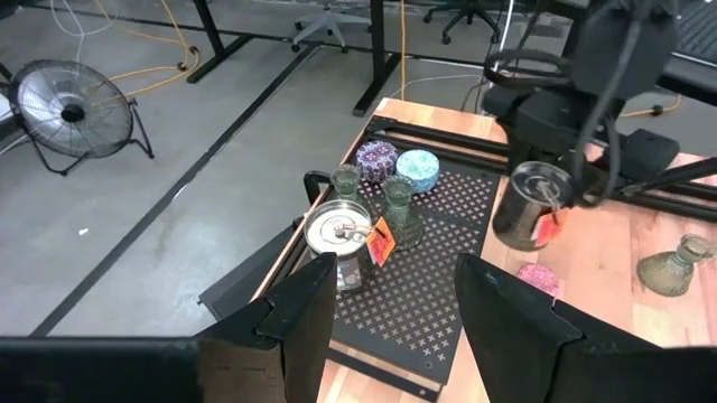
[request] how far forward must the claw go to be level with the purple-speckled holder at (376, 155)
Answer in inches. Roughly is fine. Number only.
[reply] 17
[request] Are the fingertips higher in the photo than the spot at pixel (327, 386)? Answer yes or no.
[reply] yes
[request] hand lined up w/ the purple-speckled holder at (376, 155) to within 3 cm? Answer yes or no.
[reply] no
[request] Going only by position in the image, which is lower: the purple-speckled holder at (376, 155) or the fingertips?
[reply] the fingertips
